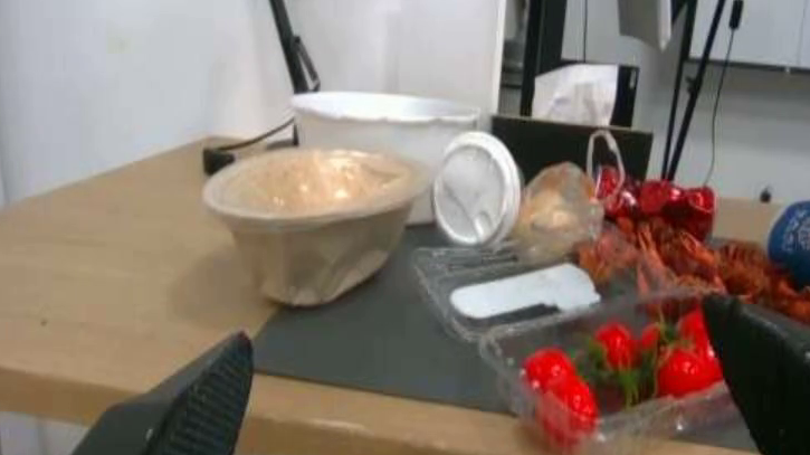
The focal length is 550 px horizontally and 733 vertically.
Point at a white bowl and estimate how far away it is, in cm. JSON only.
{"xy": [314, 217], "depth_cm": 33.1}
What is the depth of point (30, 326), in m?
0.33
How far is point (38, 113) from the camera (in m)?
0.93
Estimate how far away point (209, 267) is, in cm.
43.7
